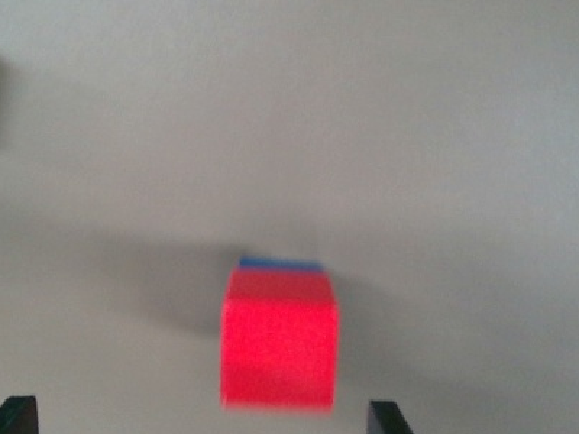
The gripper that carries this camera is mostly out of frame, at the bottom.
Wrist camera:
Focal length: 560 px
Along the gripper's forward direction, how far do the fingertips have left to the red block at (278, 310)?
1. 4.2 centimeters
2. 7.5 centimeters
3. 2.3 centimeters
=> 2
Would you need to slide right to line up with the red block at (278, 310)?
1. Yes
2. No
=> 1
